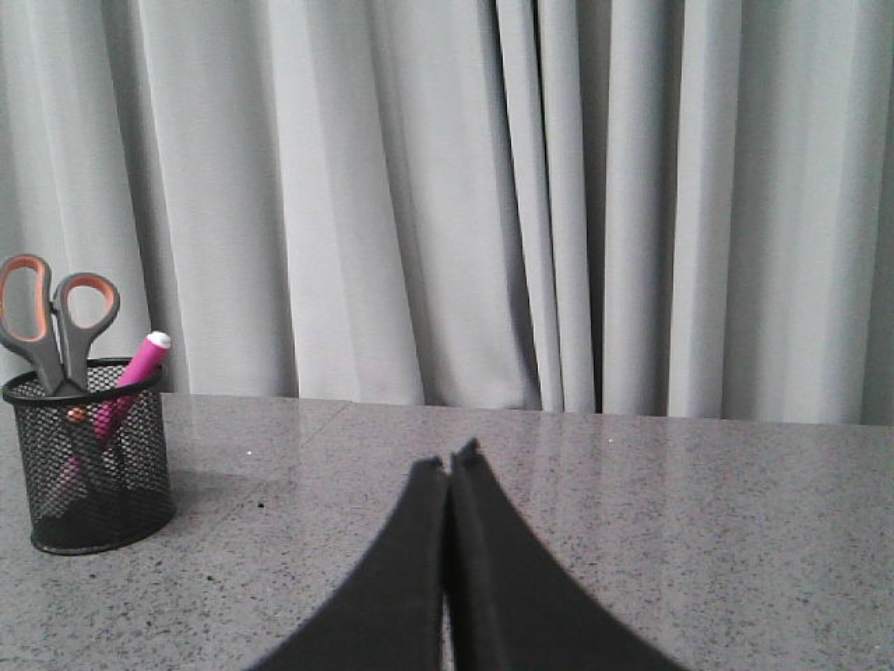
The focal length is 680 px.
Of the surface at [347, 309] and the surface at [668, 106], the surface at [668, 106] is higher.
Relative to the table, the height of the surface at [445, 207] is 18.7 centimeters.
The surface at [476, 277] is 12.0 centimeters above the table.
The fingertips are 15.1 centimeters off the table.
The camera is 20.4 centimeters above the table.
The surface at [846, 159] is 22.4 centimeters above the table.
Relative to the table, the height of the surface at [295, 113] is 27.4 centimeters.
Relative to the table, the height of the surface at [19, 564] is 0.0 centimeters.
